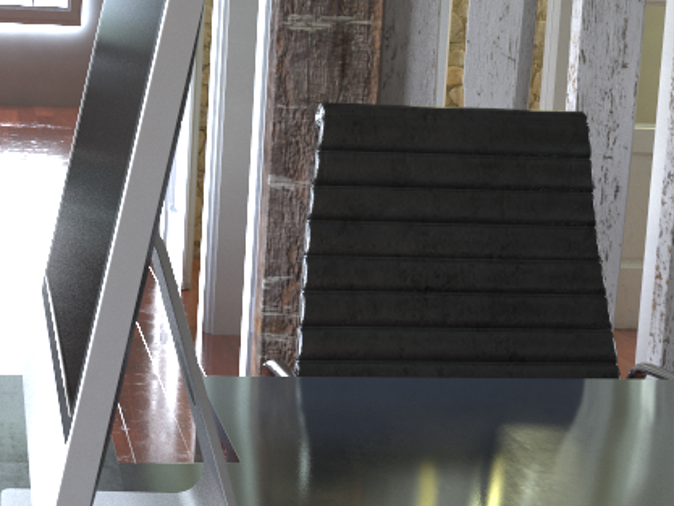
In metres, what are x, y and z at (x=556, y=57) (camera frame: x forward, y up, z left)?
(5.00, 0.68, -0.75)

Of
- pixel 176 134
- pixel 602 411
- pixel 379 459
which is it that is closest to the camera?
pixel 176 134

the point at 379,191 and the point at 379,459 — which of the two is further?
the point at 379,191

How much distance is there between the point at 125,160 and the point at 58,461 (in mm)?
208

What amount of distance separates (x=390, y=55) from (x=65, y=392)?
5.04ft

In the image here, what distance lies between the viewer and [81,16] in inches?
460

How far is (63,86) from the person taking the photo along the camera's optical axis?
39.0 ft

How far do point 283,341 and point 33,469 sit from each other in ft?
4.45

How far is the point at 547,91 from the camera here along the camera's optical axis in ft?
16.7

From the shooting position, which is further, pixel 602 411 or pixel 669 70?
pixel 669 70

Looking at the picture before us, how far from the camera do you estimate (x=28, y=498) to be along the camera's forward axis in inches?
49.6

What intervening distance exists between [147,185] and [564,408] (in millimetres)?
894

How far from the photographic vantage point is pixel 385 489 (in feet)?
4.53

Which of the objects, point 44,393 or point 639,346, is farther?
point 639,346

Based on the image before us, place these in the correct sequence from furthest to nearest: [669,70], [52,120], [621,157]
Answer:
[52,120] > [669,70] > [621,157]

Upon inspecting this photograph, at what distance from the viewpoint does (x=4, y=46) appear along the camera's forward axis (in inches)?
461

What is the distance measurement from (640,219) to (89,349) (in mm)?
4499

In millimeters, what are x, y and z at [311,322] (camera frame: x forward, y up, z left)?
(2091, -100, 39)

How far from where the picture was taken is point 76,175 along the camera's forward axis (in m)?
1.26

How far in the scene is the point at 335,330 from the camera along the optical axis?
82.6 inches

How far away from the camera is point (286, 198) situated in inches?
95.1

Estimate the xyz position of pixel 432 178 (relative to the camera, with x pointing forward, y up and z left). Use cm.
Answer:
(215, 11, -14)

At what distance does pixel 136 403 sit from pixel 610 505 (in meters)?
2.74
